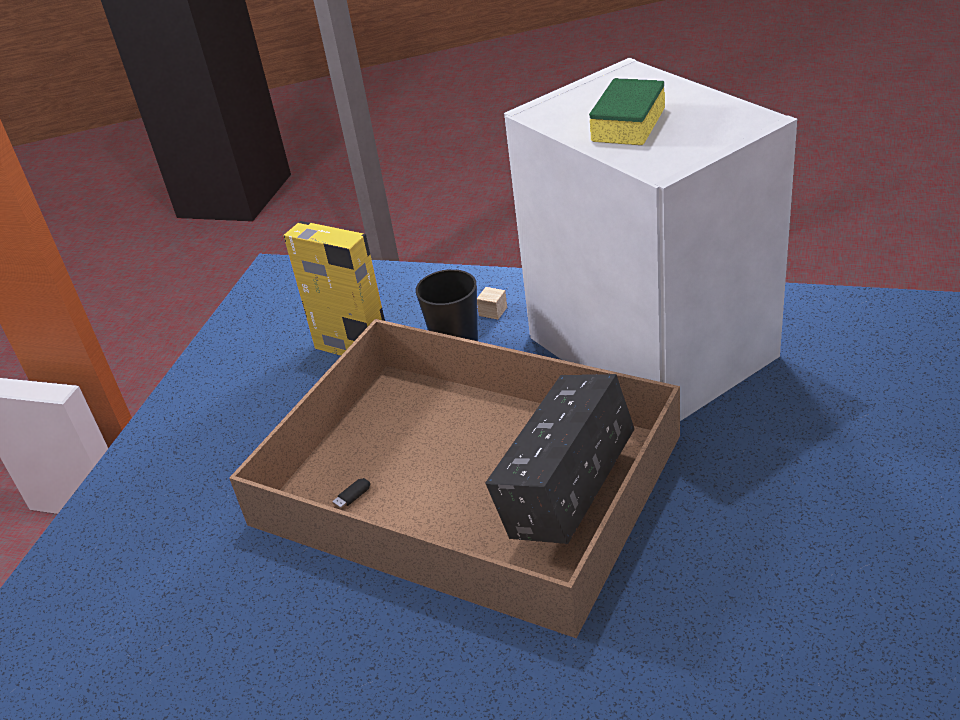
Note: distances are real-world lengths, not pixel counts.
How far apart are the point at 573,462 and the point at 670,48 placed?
3.539 m

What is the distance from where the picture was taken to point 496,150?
3.719 meters

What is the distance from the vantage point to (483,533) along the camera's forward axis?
43.62 inches

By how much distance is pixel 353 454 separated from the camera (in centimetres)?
123.0

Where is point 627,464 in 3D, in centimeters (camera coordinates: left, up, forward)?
(-16.5, -11.7, 116.2)

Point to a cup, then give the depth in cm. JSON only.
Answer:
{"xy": [452, 313], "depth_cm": 127.2}

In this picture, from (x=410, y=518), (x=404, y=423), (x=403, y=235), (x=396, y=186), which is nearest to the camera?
(x=410, y=518)

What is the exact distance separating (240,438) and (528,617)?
463 mm

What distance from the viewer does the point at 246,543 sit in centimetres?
114.3

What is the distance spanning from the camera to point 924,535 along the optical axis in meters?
1.039

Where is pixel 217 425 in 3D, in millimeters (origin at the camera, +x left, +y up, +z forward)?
(330, -82, 1307)

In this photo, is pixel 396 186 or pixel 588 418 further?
pixel 396 186

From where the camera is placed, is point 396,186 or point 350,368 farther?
point 396,186

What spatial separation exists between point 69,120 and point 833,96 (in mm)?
2997

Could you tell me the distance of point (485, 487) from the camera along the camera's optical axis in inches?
45.71

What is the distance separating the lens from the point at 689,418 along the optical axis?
3.978 feet

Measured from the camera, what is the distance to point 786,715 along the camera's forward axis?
905 mm

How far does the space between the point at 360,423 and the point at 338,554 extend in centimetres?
20.9
